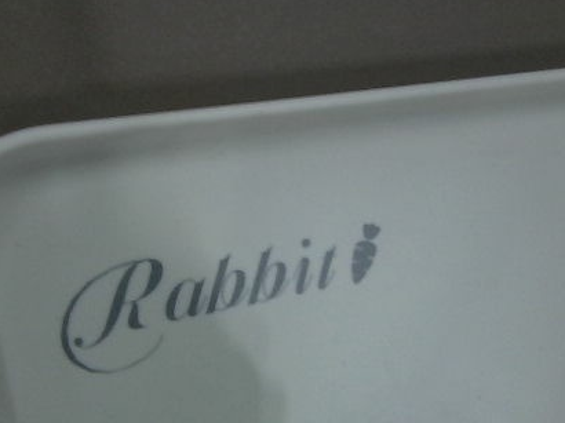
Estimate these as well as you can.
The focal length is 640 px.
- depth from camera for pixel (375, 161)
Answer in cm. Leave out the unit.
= 17.8
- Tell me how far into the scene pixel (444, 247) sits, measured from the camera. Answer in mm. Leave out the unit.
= 190
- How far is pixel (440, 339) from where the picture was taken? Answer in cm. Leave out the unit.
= 19.5
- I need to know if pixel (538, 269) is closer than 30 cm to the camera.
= Yes
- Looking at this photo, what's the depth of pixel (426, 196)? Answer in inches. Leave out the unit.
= 7.3
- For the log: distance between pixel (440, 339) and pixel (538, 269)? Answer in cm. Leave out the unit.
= 4.0
